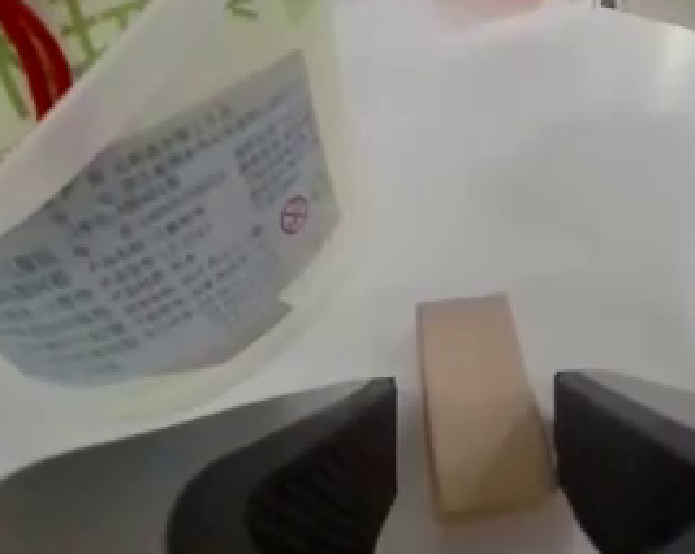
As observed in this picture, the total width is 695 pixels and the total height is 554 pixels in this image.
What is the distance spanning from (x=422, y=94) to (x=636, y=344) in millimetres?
204

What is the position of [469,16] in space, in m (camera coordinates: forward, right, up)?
(0.333, 0.117, 0.268)

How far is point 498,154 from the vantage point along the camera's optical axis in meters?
0.191

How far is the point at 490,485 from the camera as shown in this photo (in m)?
0.088

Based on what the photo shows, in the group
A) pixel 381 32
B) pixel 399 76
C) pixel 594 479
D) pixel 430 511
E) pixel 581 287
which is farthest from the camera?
pixel 381 32

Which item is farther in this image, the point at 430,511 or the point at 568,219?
the point at 568,219

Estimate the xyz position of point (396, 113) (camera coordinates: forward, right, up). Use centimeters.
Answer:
(23.2, 2.8, 10.3)

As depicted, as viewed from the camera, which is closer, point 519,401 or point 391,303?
point 519,401

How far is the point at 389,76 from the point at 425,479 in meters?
0.259

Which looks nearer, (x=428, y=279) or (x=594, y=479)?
(x=594, y=479)

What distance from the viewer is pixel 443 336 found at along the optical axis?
114 millimetres

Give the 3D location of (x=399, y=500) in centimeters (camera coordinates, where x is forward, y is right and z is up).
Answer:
(10.7, 1.2, -6.3)

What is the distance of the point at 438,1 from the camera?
0.379 meters

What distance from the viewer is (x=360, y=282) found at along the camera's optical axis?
0.515ft

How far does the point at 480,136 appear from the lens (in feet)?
0.669

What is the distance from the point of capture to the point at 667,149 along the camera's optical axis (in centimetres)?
16.9

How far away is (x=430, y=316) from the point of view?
116 millimetres

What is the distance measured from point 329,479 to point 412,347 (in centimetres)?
6.4

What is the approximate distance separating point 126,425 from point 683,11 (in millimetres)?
1172

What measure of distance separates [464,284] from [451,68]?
0.657 feet

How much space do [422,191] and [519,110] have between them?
99 mm

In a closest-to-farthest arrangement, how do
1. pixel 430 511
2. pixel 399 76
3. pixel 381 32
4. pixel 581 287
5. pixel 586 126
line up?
1. pixel 430 511
2. pixel 581 287
3. pixel 586 126
4. pixel 399 76
5. pixel 381 32

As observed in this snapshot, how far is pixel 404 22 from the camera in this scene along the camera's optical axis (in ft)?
1.120
